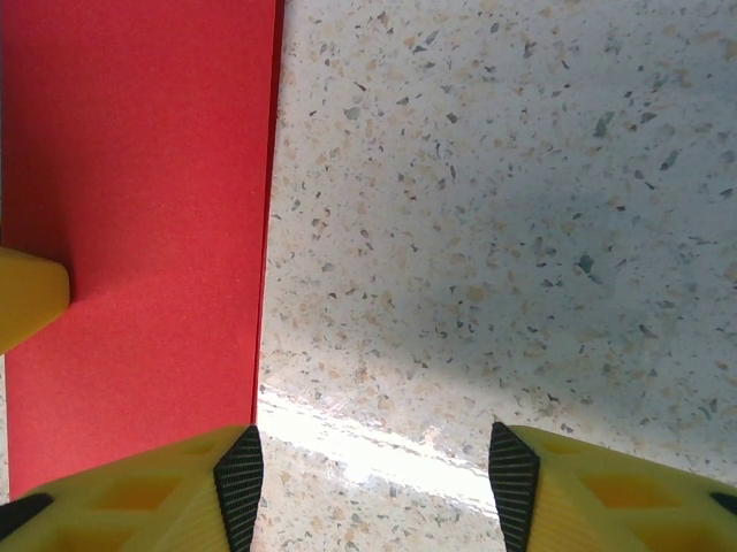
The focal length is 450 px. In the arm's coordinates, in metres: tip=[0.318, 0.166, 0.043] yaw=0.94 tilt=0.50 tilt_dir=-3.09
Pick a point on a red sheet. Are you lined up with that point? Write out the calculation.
Red sheet: pixel (139, 102)
Where the gripper would land: (417, 395)
Error right in the picture ≈ -0.084 m
Error up in the picture ≈ 0.086 m
Picture right, in the arm's axes = (cos(yaw), sin(yaw)) = (cos(0.94), sin(0.94)) = (0.590, 0.808)
Picture up, in the arm's axes = (-sin(yaw), cos(yaw)) = (-0.808, 0.590)
Move = error right · picture right + error up · picture up = -0.084 · (0.590, 0.808) + 0.086 · (-0.808, 0.590) = (-0.119, -0.017) m
Target = tip + move = (0.318, 0.166) + (-0.119, -0.017) = (0.199, 0.149) m
Length of the move = √((-0.119)² + (-0.017)²) = 0.120 m
Lined up (within 0.02 m)? 0.120 ≥ 0.02, so no
